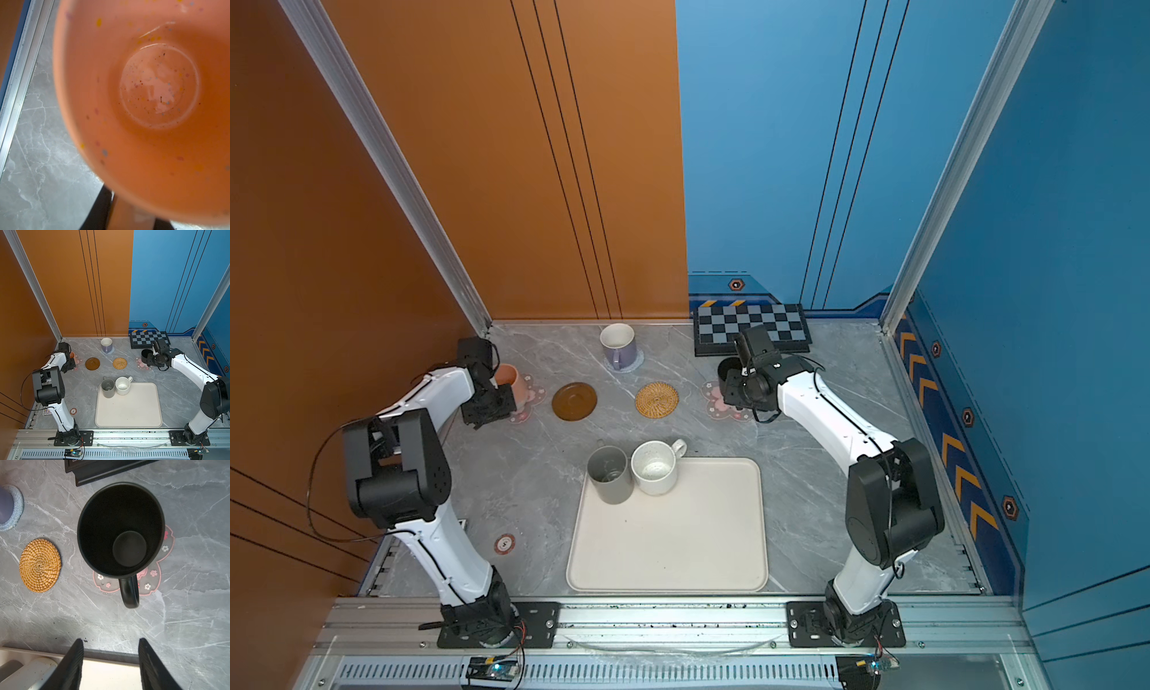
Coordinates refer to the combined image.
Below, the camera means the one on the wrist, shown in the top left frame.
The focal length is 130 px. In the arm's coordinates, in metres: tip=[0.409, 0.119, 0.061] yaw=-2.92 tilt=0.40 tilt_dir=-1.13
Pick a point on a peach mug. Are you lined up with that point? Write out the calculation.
Peach mug: at (166, 99)
Where the gripper would land: (129, 159)
Error right in the image: about 0.035 m
Error up in the image: about 0.060 m
Image right, in the arm's axes = (cos(yaw), sin(yaw)) = (cos(-2.92), sin(-2.92)) = (-0.976, -0.220)
Image up, in the arm's axes = (-sin(yaw), cos(yaw)) = (0.220, -0.976)
Move = error right * image right + error up * image up = 0.035 * (-0.976, -0.220) + 0.060 * (0.220, -0.976) = (-0.021, -0.066) m
Goal = tip + move = (0.409, 0.119) + (-0.021, -0.066) = (0.388, 0.053) m
Length of the move = sqrt((-0.021)^2 + (-0.066)^2) = 0.069 m
Lined up (within 0.02 m)? 0.069 >= 0.02, so no
